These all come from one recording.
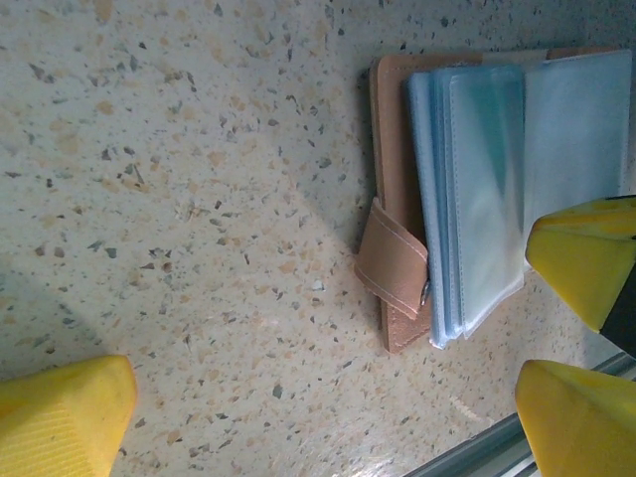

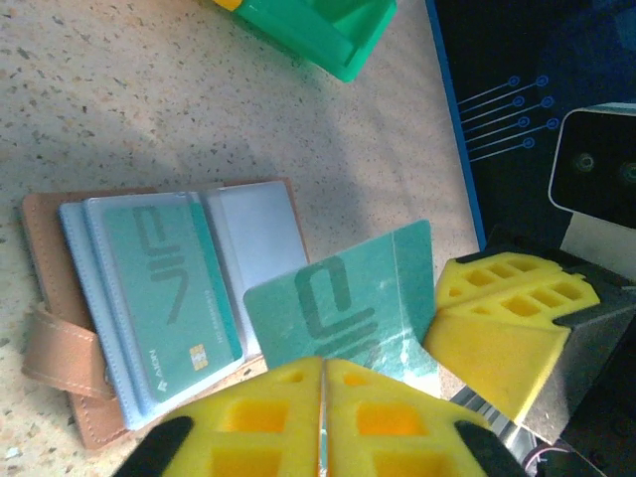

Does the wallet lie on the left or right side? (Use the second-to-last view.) Right
